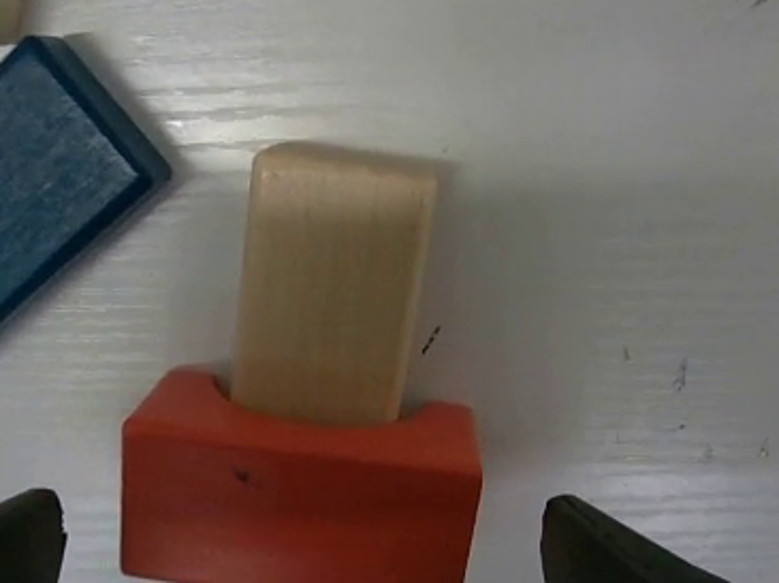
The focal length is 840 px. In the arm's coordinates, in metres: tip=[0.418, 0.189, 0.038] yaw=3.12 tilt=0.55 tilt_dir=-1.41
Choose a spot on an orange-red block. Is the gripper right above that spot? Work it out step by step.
Orange-red block: at (252, 502)
Going straight down, the gripper lands at: (297, 513)
Gap right in the image ≈ -0.006 m
Gap up in the image ≈ 0.006 m
Image right, in the arm's axes = (cos(yaw), sin(yaw)) = (cos(3.12), sin(3.12)) = (-1.000, 0.022)
Image up, in the arm's axes = (-sin(yaw), cos(yaw)) = (-0.022, -1.000)
Move = gap right × image right + gap up × image up = -0.006 × (-1.000, 0.022) + 0.006 × (-0.022, -1.000) = (0.006, -0.006) m
Target = tip + move = (0.418, 0.189) + (0.006, -0.006) = (0.424, 0.183) m
Distance to move = √(0.006² + (-0.006)²) = 0.008 m
Lined up (within 0.02 m)? 0.008 < 0.02, so yes
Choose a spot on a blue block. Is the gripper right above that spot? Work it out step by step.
Blue block: at (39, 161)
Going straight down, the gripper lands at: (297, 513)
Gap right in the image ≈ -0.043 m
Gap up in the image ≈ 0.059 m
Image right, in the arm's axes = (cos(yaw), sin(yaw)) = (cos(3.12), sin(3.12)) = (-1.000, 0.022)
Image up, in the arm's axes = (-sin(yaw), cos(yaw)) = (-0.022, -1.000)
Move = gap right × image right + gap up × image up = -0.043 × (-1.000, 0.022) + 0.059 × (-0.022, -1.000) = (0.042, -0.060) m
Target = tip + move = (0.418, 0.189) + (0.042, -0.060) = (0.460, 0.129) m
Distance to move = √(0.042² + (-0.060)²) = 0.073 m
Lined up (within 0.02 m)? 0.073 ≥ 0.02, so no
